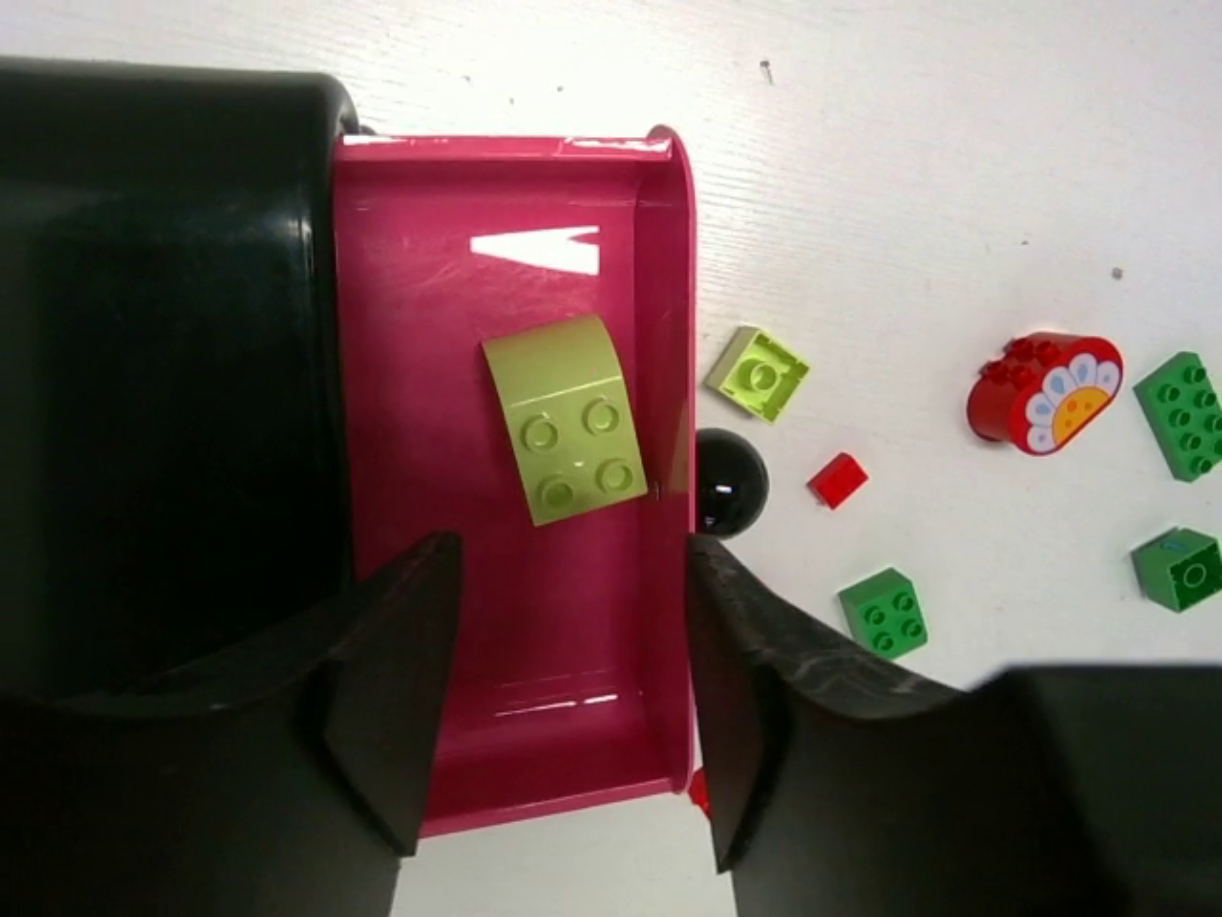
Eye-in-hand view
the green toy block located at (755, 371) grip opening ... 0.04 m
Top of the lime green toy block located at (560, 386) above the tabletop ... 0.15 m
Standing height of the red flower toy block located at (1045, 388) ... 0.03 m
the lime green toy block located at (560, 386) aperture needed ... 0.03 m
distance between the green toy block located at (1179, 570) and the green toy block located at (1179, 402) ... 0.09 m
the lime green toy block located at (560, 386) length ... 0.05 m
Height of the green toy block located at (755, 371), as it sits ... 0.02 m
